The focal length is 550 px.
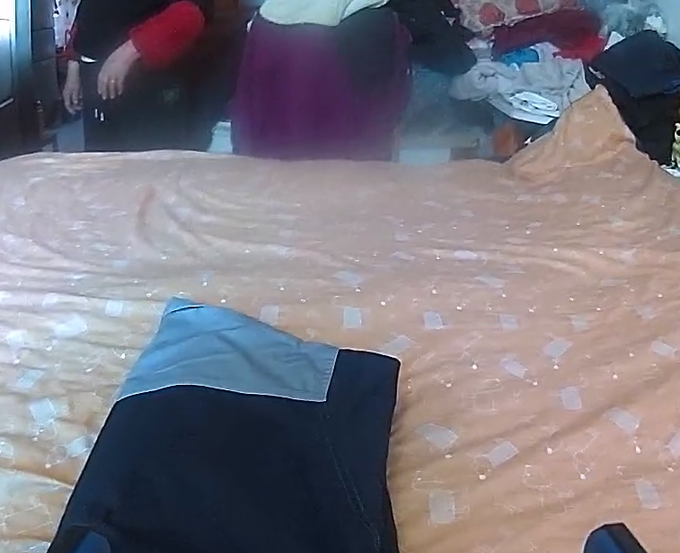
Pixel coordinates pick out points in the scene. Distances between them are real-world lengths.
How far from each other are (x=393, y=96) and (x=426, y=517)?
4.909 ft

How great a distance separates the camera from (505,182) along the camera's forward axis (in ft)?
4.188

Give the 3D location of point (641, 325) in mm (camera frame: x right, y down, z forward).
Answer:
(398, 49, 650)

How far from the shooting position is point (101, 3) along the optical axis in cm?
138.3

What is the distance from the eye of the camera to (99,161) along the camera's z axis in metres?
1.328

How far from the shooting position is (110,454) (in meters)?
0.411

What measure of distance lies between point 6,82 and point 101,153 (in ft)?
5.513

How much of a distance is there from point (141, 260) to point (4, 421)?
38.3 cm

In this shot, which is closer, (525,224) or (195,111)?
(525,224)

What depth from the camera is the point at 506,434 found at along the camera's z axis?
0.499 m

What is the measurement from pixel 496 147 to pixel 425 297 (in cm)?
104.7

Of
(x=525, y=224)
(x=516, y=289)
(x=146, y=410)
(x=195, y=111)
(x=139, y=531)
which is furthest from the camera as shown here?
(x=195, y=111)

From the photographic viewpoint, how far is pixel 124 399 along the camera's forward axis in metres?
0.488

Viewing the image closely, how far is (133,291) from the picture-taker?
0.698m

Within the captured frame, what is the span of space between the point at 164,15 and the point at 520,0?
1.076 meters

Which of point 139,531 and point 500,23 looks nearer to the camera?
point 139,531

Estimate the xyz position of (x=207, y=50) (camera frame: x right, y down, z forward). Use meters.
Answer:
(-0.410, -0.726, 1.609)

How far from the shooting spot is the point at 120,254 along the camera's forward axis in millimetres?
825

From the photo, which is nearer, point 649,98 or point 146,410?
point 146,410

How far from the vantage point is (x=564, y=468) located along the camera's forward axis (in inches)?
17.93

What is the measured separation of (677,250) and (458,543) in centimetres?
66.3

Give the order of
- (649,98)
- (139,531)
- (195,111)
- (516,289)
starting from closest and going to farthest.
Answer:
(139,531) → (516,289) → (649,98) → (195,111)

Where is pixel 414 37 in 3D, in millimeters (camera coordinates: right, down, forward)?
(229, -765, 1620)
